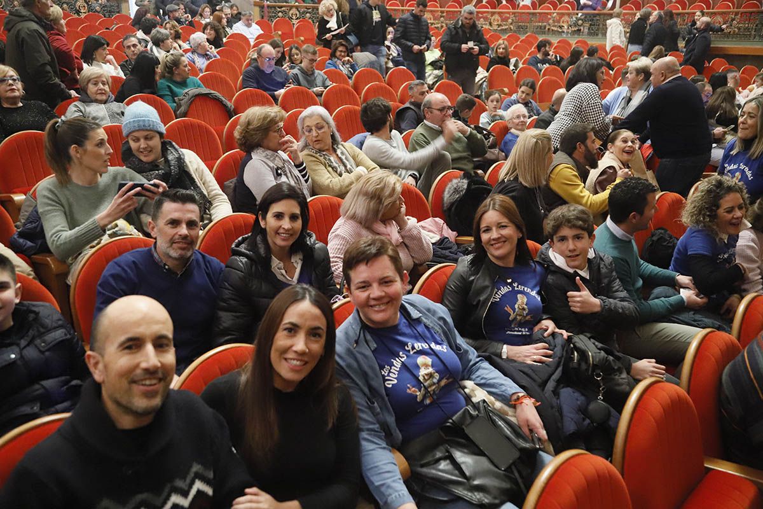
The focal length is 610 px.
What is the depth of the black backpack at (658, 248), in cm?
324.6
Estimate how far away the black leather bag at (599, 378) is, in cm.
207.6
